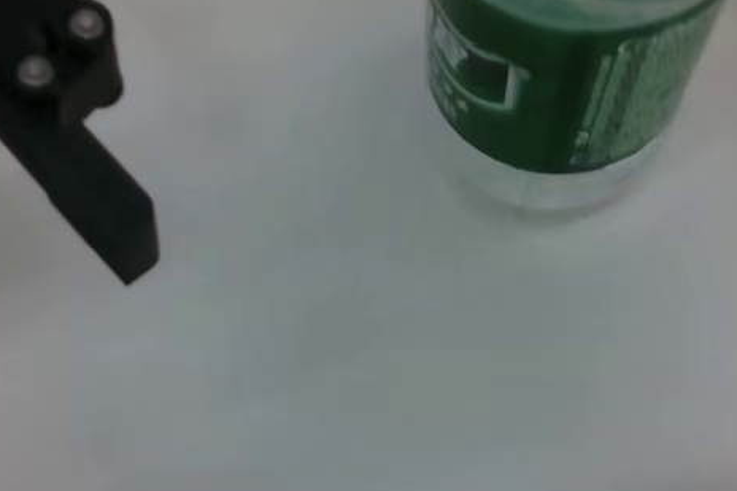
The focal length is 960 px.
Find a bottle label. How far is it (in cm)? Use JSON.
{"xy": [580, 62], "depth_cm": 16.9}
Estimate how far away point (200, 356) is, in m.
0.23
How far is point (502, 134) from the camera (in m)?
0.20
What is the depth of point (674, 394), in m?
0.22
